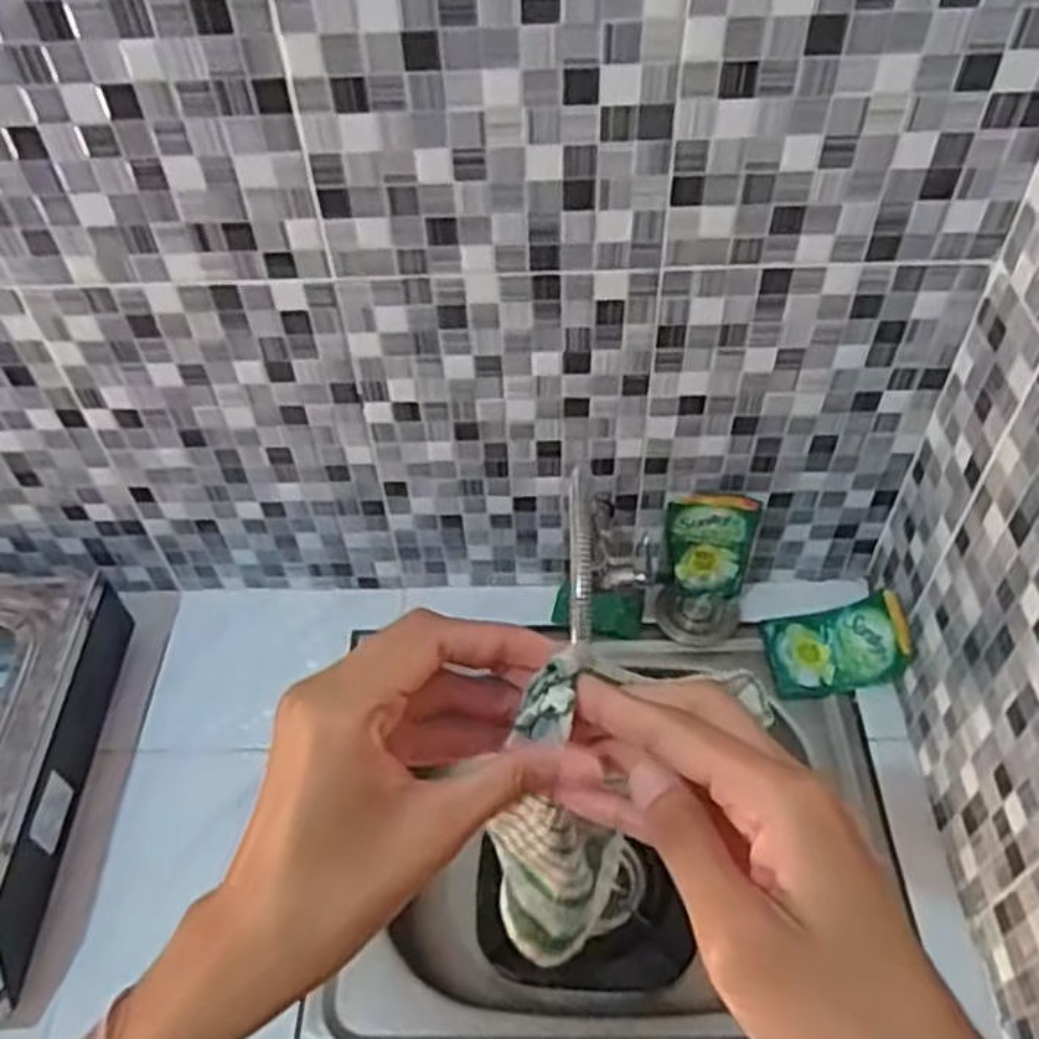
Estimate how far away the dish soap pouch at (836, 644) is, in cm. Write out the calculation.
Edge pixels: (768, 667), (908, 628)
Real size ≈ 14.5 cm
Size in the image = √((908 - 768)² + (667 - 628)²) = 145 px
Focal length ≈ 880 px
Distance from the camera = focal length × real size / size in the image = 880 × 14.5 / 145 = 88.0 cm
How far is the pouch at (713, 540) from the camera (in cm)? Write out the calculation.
Edge pixels: (723, 493), (723, 598)
Real size ≈ 10.4 cm
Size in the image = 598 - 493 = 105 px
Distance from the camera = focal length × real size / size in the image = 880 × 10.4 / 105 = 87.2 cm
